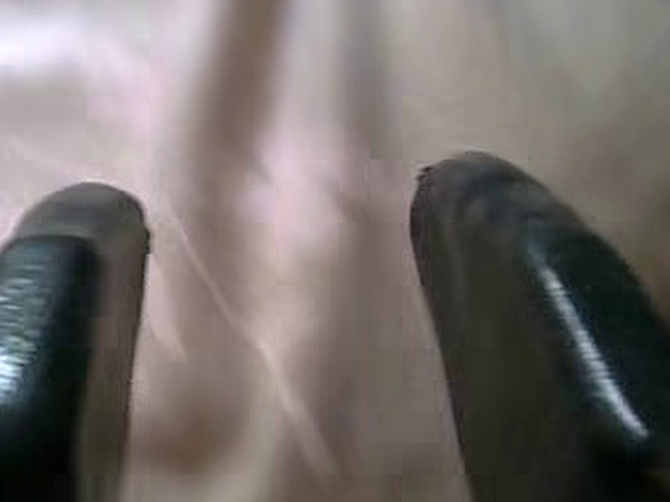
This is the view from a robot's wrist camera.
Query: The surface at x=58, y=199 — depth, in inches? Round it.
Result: It's about 4 inches away.
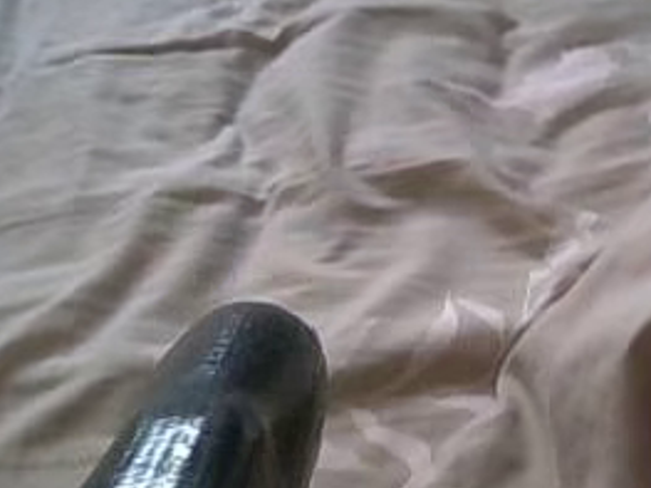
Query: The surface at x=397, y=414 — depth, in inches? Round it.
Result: It's about 16 inches away.
